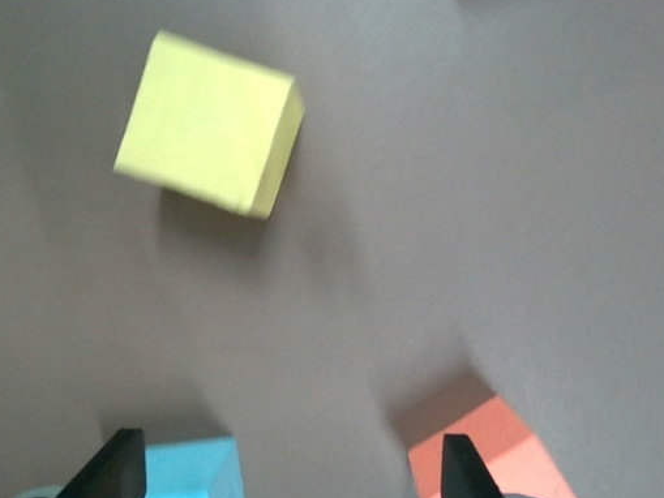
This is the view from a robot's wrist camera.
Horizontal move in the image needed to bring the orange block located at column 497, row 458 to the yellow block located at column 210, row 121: left.
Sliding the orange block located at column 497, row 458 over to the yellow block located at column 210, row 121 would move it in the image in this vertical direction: up.
